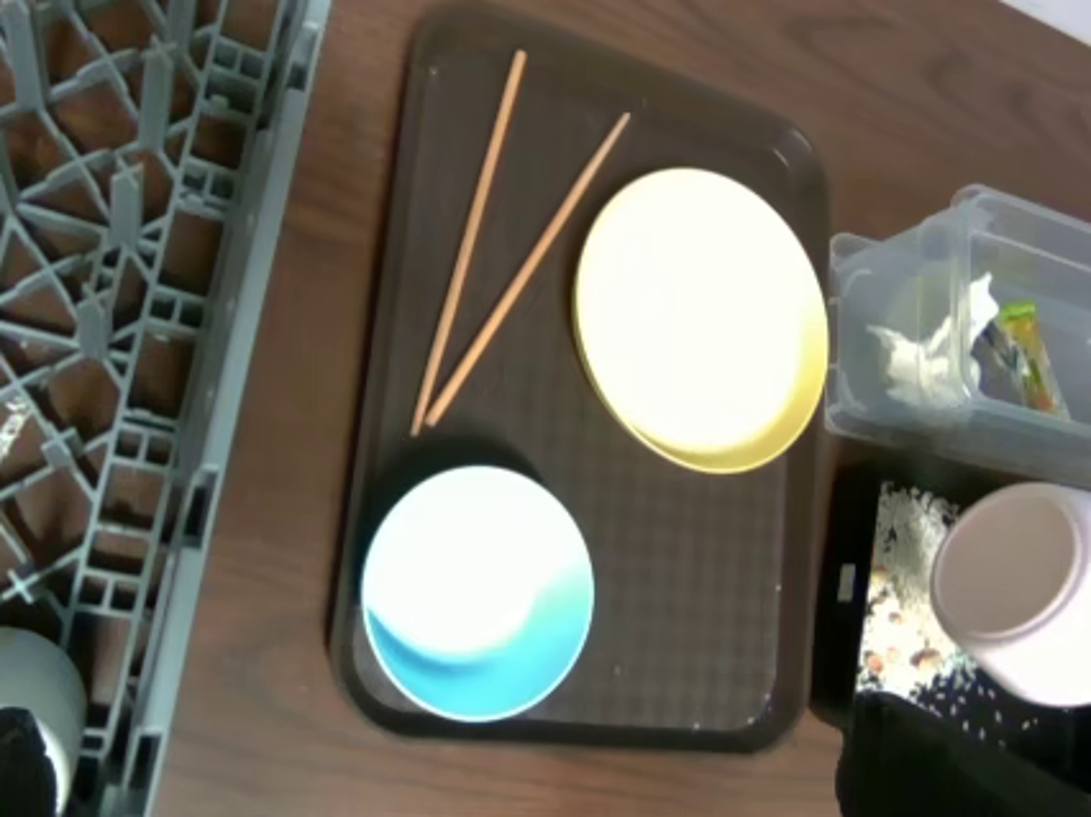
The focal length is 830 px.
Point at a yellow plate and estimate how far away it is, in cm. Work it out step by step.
Location: (700, 321)
Edge pixels: (700, 170), (700, 469)
Size in pixels = 469 − 170 = 299 px
Real size ≈ 18.6 cm
Distance = focal length × real size ÷ size in pixels = 830 × 18.6 ÷ 299 = 51.6 cm
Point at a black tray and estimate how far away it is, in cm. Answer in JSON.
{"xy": [690, 672], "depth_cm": 49.3}
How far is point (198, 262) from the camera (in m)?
0.411
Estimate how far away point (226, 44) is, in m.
0.419
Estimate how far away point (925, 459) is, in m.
0.575
